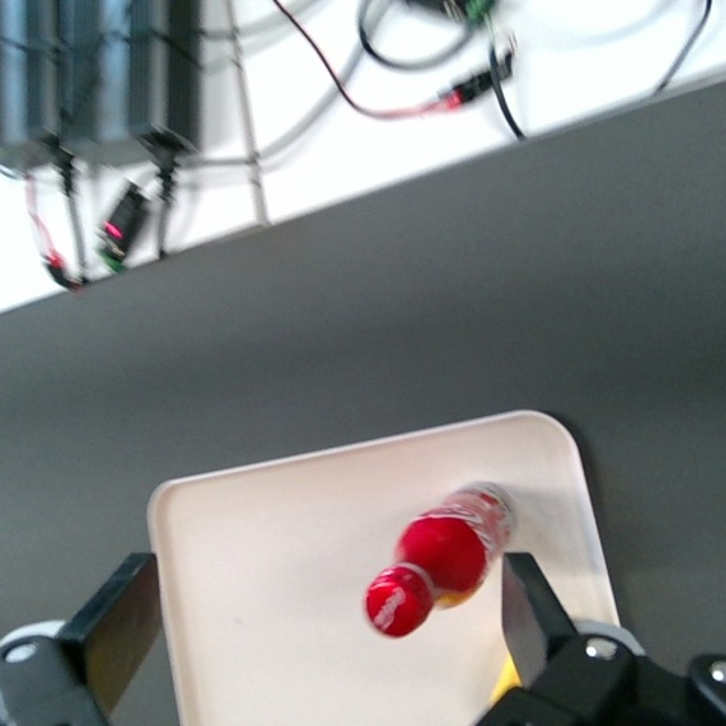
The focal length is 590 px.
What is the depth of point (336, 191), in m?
0.48
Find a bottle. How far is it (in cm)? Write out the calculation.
Pixel: (446, 551)
Opposite edges: (402, 533), (478, 585)
Apparent size = √((478 - 402)² + (585 - 533)²) = 92 px
True size ≈ 4.7 cm
Depth = focal length · true size / apparent size = 590 · 4.7 / 92 = 30.1 cm
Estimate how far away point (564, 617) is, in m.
0.11
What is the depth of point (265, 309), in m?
0.50
